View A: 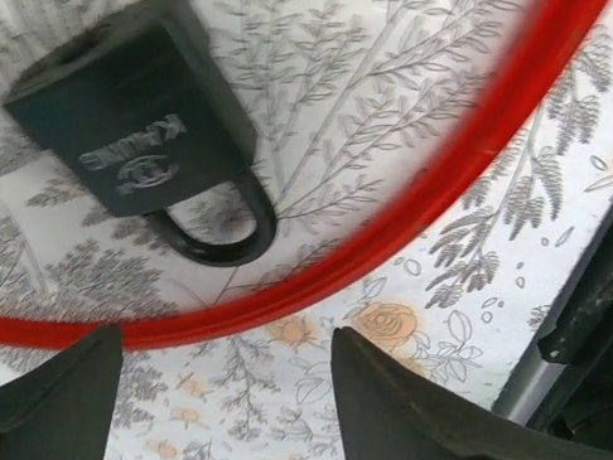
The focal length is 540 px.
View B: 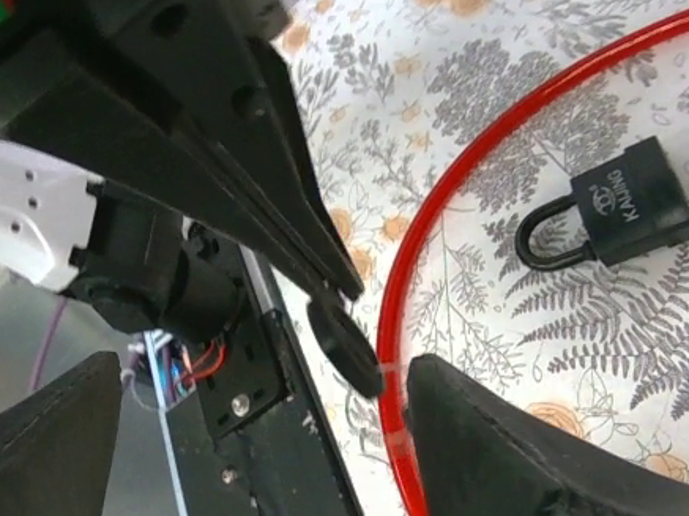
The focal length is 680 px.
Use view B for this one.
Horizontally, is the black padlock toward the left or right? Right
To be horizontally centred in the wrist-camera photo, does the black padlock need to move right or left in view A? Right
